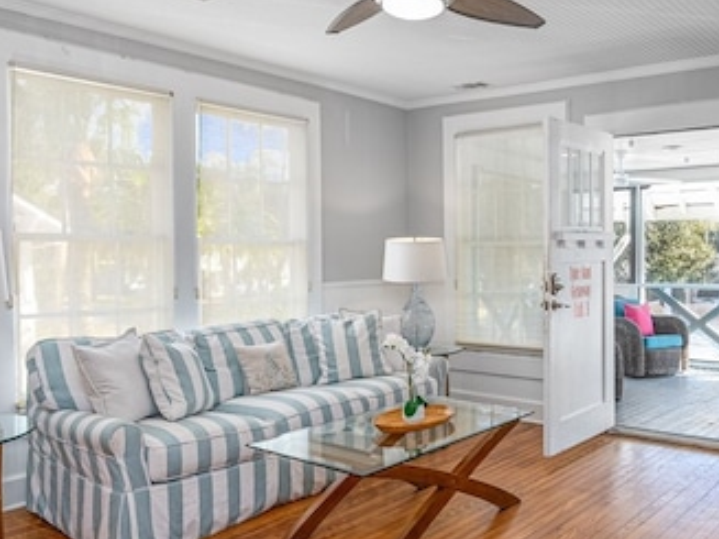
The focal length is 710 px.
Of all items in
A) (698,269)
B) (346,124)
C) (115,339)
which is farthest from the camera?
(698,269)

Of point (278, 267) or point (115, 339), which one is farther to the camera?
point (278, 267)

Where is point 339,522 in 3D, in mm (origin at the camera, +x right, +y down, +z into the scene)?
(-78, 1185, 3422)

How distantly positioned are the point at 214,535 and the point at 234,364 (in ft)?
3.09

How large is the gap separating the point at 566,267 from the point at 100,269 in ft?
8.68

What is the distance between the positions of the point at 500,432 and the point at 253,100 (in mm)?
2703

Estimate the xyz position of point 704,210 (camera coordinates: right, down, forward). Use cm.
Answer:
(426, -74, 827)

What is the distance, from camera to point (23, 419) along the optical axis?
3323 millimetres

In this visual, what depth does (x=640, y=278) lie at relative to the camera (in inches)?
324

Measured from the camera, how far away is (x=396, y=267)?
500cm

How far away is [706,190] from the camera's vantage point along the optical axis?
8227mm

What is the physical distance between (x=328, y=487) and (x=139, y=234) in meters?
1.80

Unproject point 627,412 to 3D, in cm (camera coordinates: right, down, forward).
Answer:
(208, 111, 529)

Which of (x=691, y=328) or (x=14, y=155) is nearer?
(x=14, y=155)

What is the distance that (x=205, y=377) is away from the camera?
3771mm

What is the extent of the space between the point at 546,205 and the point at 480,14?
1.77 m

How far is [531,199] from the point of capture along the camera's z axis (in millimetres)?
5121

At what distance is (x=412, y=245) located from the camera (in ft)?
16.2

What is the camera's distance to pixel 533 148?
513cm

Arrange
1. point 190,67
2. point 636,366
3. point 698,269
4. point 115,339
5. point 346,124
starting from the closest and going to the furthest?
point 115,339, point 190,67, point 346,124, point 636,366, point 698,269

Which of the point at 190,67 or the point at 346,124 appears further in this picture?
the point at 346,124

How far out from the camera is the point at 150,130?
170 inches

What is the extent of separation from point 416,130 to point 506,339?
1.85 meters
